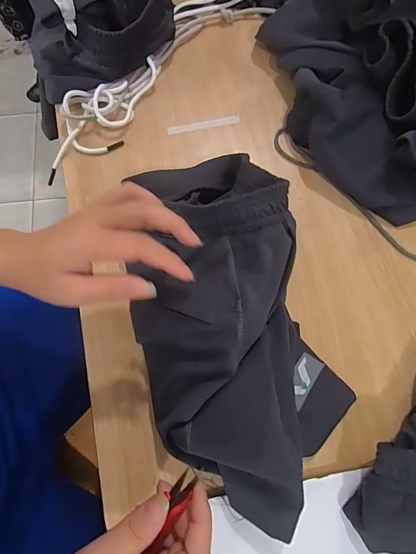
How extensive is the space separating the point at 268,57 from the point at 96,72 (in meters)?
0.25

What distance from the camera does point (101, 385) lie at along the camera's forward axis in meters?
0.35

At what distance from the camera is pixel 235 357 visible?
298mm

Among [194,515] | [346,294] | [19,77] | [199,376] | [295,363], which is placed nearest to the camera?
[194,515]

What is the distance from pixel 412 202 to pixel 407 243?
4.8 cm

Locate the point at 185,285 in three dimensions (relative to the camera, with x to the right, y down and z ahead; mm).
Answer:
(-21, 8, 300)

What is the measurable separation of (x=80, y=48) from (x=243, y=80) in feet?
0.74

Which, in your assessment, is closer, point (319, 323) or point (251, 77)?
point (319, 323)

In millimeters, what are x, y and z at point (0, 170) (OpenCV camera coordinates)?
(-840, -430, 1302)

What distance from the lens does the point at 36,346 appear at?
392 millimetres

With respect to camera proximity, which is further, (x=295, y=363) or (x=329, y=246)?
(x=329, y=246)

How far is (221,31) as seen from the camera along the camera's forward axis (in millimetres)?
497

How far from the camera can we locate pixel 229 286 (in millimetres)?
295

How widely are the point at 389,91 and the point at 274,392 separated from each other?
0.37m

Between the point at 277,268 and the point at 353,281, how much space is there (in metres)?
0.13

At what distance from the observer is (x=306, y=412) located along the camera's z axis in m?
0.34

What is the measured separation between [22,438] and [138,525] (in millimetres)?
236

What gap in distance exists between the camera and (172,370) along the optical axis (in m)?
0.31

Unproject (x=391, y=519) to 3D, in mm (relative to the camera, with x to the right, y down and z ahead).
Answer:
(152, 203, 298)

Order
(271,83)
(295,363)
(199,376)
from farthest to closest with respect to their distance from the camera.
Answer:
(271,83)
(295,363)
(199,376)

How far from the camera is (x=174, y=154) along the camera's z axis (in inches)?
17.33

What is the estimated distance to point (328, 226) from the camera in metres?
0.41

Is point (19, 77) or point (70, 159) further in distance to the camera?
point (19, 77)
